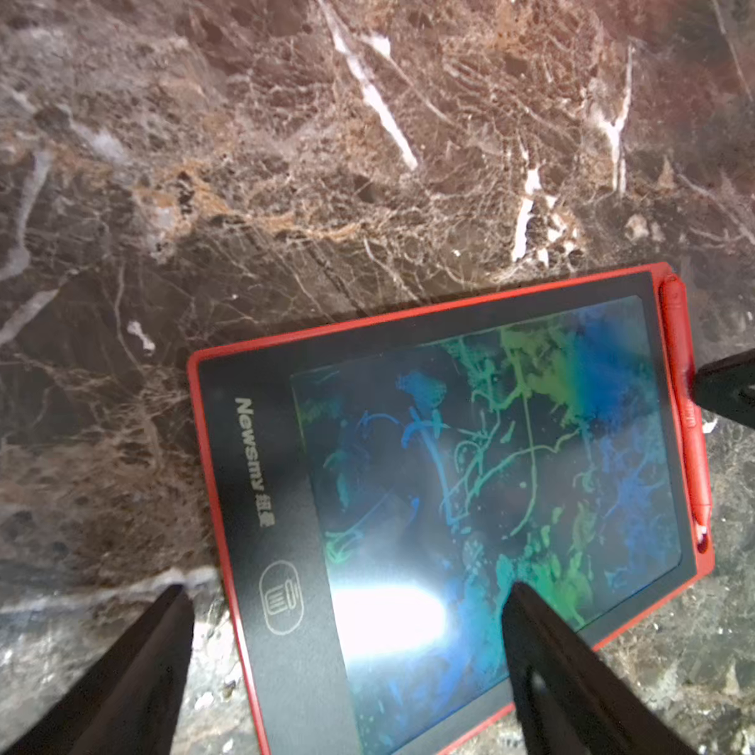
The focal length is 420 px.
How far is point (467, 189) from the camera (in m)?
0.161
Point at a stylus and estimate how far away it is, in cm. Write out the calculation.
Position in the image: (679, 341)
Edge pixels: (670, 275), (706, 540)
Size in pixels = √((706 − 670)² + (540 − 275)²) = 267 px
Actual size ≈ 12.3 cm
Depth = focal length × actual size / size in pixels = 420 × 12.3 / 267 = 19.3 cm
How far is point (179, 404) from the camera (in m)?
0.121
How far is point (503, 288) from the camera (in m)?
0.166
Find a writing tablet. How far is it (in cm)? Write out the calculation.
Position in the image: (457, 449)
Edge pixels: (430, 306), (505, 713)
Size in pixels = √((505 − 430)² + (713 − 306)²) = 414 px
Actual size ≈ 14.4 cm
Depth = focal length × actual size / size in pixels = 420 × 14.4 / 414 = 14.6 cm
